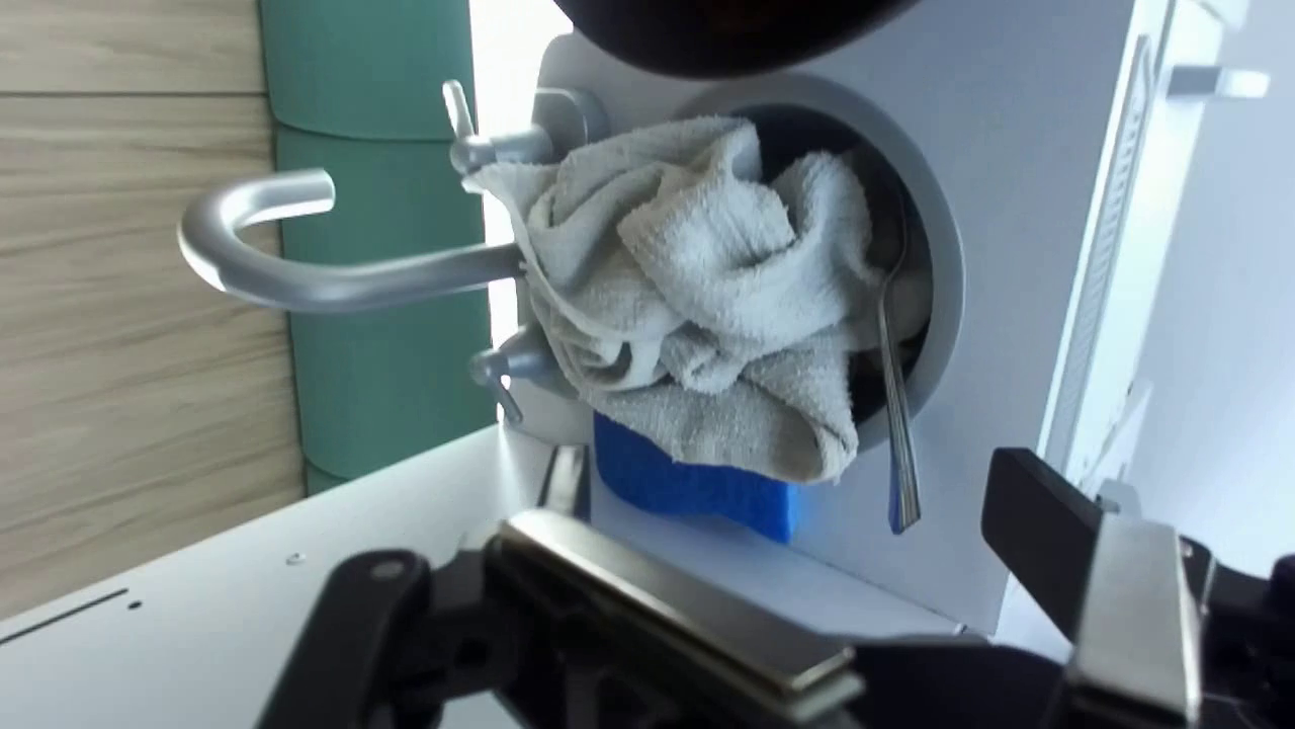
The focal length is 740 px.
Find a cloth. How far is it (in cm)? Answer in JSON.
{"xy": [703, 279], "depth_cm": 26.8}
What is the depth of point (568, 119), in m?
0.341
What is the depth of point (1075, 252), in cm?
23.7
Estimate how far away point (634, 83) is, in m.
0.328
